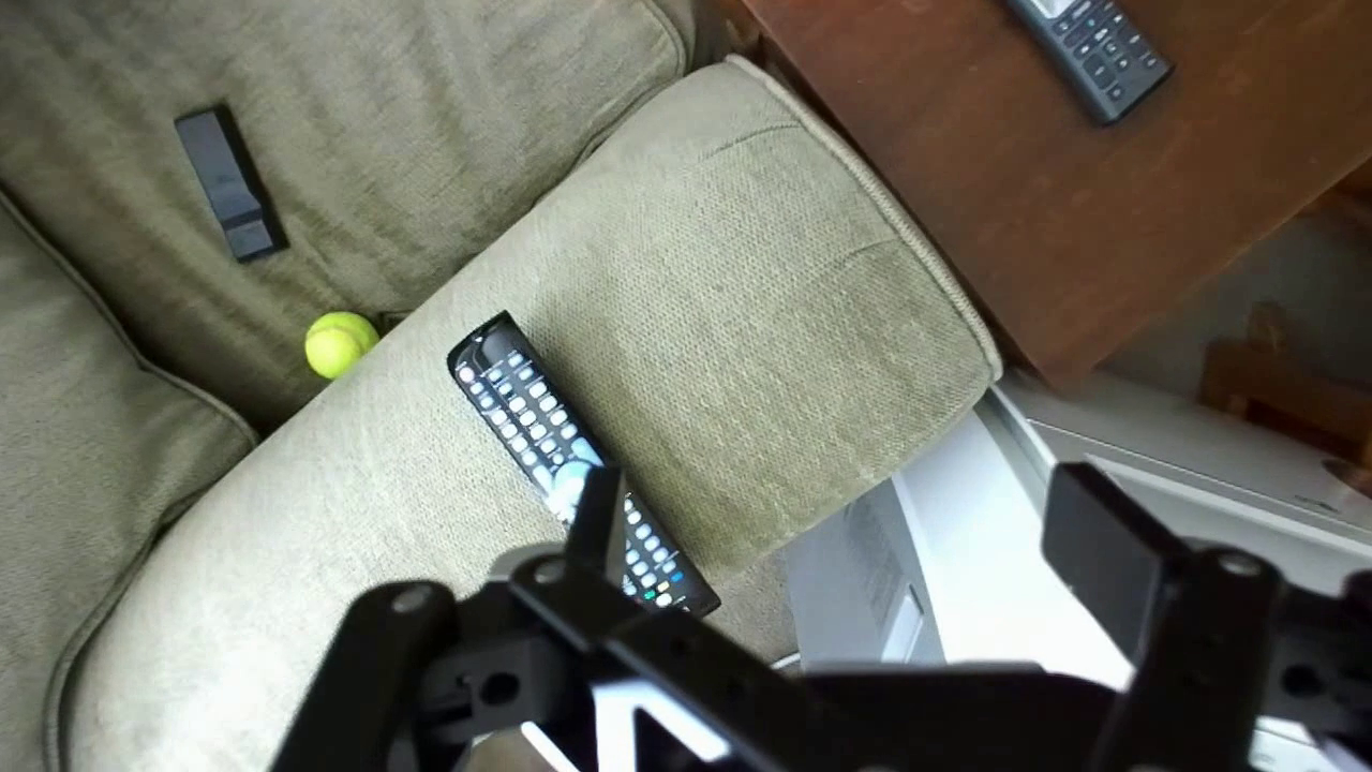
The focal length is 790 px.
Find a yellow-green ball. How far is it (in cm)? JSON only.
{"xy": [340, 339], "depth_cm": 67.2}
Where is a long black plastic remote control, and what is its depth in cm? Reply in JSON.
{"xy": [497, 371], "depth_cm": 42.6}
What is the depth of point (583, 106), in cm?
65.9
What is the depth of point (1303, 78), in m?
0.507
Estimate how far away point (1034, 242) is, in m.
0.544
